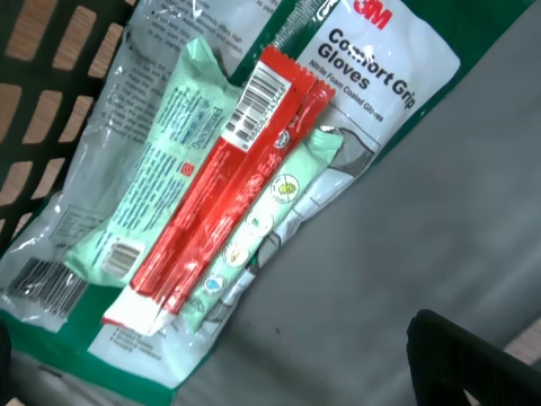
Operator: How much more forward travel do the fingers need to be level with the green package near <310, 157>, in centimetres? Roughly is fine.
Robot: 8 centimetres ahead.
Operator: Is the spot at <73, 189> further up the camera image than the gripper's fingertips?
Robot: Yes.
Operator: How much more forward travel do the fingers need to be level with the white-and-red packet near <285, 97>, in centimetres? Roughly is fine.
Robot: 8 centimetres ahead.
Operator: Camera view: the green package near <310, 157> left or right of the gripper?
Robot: For the green package near <310, 157>, it's right.
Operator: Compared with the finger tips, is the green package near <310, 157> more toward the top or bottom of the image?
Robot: The green package near <310, 157> is closer to the top edge than the finger tips.
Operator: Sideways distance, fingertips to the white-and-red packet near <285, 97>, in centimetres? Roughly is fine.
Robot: About 3 centimetres right, I think.
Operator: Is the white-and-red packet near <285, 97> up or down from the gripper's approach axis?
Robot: It's up.
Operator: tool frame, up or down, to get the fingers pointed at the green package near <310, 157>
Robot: Move the gripper up.
